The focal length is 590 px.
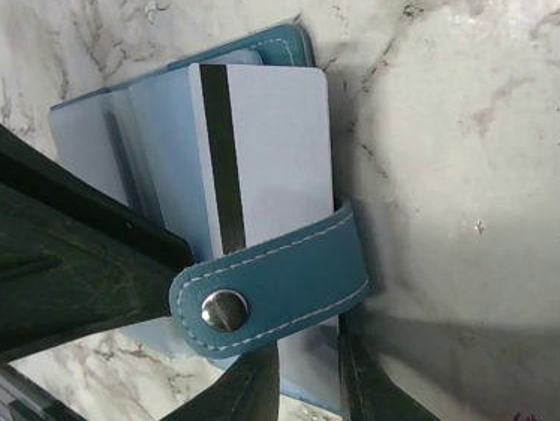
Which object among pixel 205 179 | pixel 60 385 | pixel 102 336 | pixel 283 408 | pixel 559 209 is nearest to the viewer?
pixel 559 209

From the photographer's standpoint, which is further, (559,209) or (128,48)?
(128,48)

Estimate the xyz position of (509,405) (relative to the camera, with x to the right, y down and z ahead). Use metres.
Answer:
(0.051, 0.043, 0.122)

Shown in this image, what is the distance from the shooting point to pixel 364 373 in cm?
10.8

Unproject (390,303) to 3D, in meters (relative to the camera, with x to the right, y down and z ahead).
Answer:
(0.027, 0.023, 0.143)

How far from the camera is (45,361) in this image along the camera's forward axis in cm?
43.4

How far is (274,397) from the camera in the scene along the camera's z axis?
0.477ft

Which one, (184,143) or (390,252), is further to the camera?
(184,143)

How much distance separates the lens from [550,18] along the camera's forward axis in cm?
9.6

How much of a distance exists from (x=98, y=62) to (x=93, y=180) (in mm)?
43

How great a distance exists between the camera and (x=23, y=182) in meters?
0.179

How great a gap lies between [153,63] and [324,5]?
3.16 inches

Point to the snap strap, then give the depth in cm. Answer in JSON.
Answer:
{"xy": [270, 298], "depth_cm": 12.5}

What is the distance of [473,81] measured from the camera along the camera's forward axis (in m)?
0.110

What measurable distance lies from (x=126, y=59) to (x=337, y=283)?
12.3 cm

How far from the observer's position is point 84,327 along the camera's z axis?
0.565ft

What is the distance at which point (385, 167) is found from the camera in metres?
0.133

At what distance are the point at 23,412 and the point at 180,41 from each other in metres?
0.465
